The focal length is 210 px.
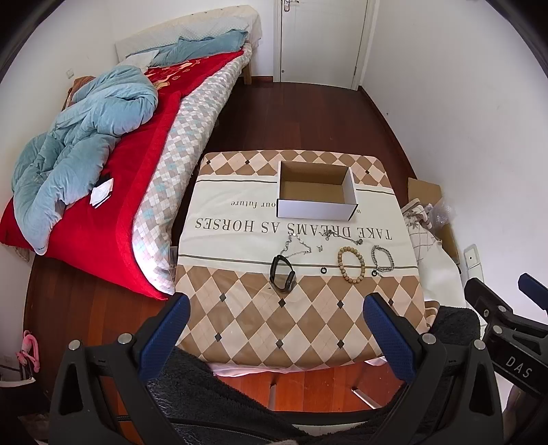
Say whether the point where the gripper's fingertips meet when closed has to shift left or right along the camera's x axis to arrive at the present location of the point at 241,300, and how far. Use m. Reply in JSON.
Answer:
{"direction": "left", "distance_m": 0.067}

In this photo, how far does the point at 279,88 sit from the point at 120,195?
1.944 metres

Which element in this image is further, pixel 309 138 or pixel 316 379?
pixel 309 138

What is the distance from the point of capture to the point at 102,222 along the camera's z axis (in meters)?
0.430

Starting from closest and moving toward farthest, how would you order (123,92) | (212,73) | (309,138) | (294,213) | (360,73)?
(294,213) < (123,92) < (212,73) < (309,138) < (360,73)

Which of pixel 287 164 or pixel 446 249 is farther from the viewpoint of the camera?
pixel 446 249

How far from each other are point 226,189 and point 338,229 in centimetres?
30.5

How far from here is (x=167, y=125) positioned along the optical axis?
0.634 metres

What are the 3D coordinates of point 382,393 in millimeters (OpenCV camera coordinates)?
(462, 696, 616)

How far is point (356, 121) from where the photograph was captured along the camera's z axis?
1497 millimetres

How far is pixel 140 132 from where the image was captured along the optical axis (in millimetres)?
621

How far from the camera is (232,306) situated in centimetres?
40.0

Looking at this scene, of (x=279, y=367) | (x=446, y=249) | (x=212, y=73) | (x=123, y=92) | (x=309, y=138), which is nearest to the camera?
(x=279, y=367)

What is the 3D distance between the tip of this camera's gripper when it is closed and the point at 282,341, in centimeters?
29.6

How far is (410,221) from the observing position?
786 millimetres

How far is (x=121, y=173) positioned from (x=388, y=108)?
1857mm

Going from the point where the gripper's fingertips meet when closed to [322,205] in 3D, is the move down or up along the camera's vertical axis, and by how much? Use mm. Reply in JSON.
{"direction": "up", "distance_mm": 93}

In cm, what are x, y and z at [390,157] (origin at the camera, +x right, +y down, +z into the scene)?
(83.7, -54.5, 129.6)

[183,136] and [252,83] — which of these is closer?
[183,136]

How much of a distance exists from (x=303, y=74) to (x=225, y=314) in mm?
2343

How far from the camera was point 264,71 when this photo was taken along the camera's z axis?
175.7 centimetres

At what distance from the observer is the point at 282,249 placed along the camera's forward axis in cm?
46.2

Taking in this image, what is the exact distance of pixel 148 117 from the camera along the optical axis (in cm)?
61.2

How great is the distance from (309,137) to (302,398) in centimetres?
150.6

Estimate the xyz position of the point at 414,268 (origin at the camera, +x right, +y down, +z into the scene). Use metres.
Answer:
(0.342, 0.090, 0.432)

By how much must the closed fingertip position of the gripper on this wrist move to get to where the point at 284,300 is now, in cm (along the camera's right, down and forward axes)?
(1.8, 10.2, 27.7)

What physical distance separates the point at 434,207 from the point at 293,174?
0.796 metres
